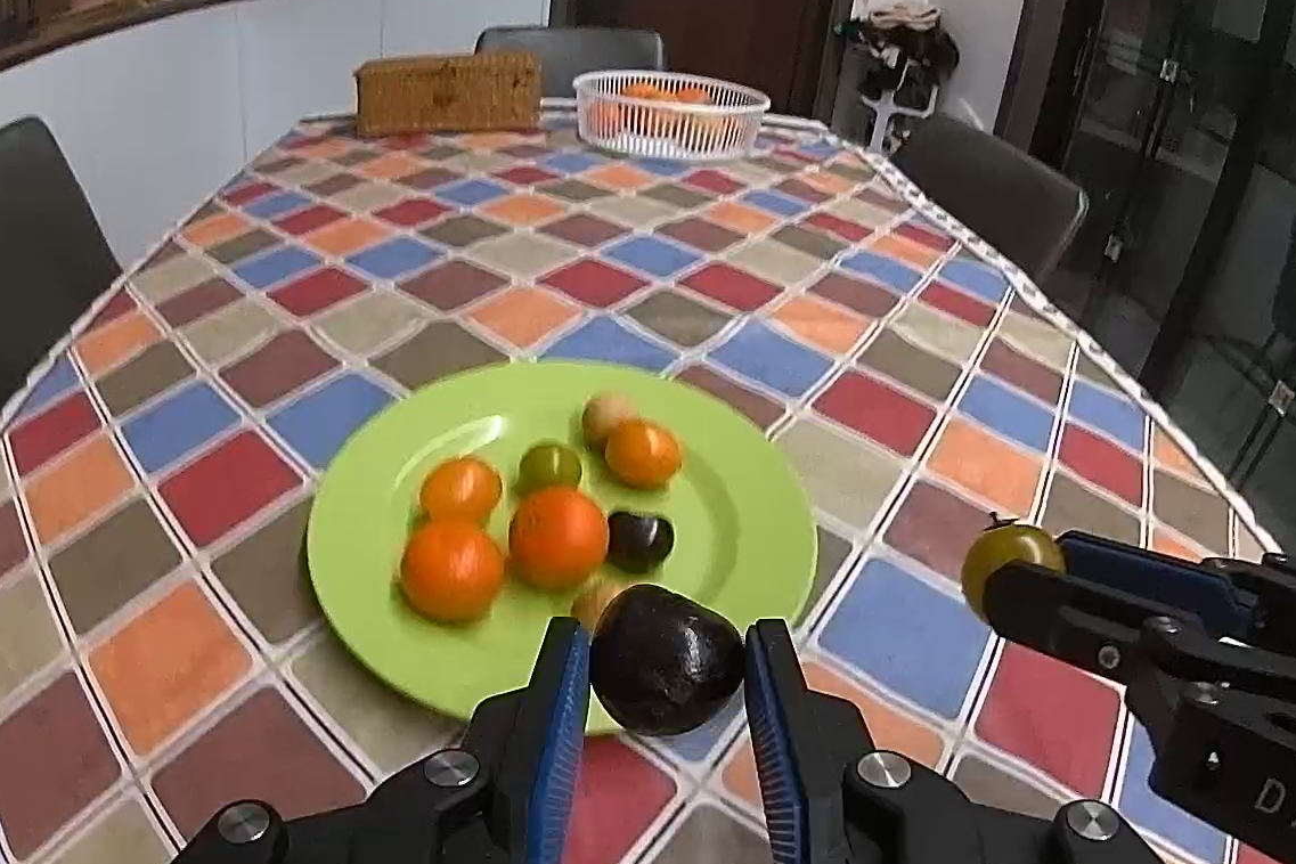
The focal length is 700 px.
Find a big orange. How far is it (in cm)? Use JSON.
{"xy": [556, 528], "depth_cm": 26.5}
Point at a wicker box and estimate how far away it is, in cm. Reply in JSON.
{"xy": [492, 90], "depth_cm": 82.2}
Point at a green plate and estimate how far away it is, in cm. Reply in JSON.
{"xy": [740, 512], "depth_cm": 31.8}
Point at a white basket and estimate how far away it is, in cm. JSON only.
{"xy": [715, 131], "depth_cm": 81.6}
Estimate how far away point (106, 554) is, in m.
0.261
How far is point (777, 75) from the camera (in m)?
2.221
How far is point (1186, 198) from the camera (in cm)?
119.5
